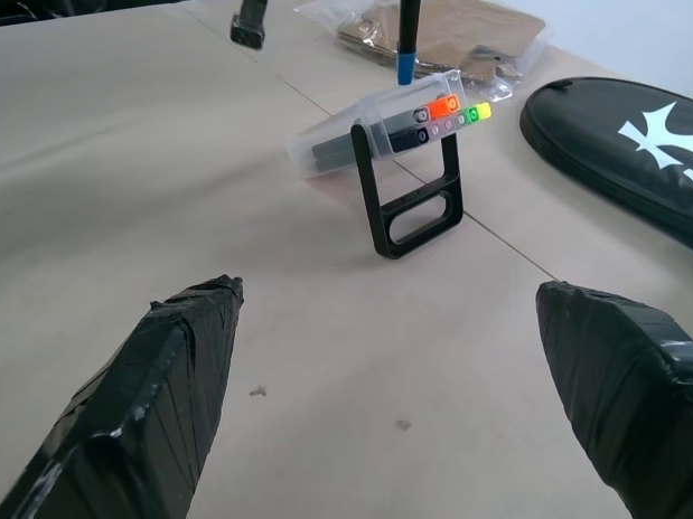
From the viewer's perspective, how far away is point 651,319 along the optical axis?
70mm

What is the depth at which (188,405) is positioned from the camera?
0.068 meters

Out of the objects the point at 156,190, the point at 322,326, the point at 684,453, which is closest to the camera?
the point at 684,453

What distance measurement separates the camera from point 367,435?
19.0 centimetres

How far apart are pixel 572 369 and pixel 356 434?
0.413ft

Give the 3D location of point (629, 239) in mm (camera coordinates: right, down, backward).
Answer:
(203, -14, -315)

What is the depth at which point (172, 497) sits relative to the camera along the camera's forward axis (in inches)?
2.52

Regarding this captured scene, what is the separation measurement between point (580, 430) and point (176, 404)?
0.231 ft

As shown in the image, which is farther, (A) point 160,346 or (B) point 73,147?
(B) point 73,147

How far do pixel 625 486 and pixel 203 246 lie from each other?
0.787 ft

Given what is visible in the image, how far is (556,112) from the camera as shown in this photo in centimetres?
38.9

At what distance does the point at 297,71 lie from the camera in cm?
45.5

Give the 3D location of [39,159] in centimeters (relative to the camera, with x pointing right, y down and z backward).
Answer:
(-22.7, -7.4, -31.8)

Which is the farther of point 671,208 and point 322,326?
point 671,208

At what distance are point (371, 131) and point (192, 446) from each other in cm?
19.5

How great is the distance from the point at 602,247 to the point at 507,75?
239 millimetres

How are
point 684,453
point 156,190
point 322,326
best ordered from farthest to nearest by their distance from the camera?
point 156,190, point 322,326, point 684,453

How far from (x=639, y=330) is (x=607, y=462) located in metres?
0.023

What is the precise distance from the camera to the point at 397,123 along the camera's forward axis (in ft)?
0.759

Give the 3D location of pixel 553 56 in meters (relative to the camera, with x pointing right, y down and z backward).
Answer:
(0.267, -0.263, -0.565)

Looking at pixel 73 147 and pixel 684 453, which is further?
pixel 73 147

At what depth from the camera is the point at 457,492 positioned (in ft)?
0.573

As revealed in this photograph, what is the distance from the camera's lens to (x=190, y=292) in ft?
0.281
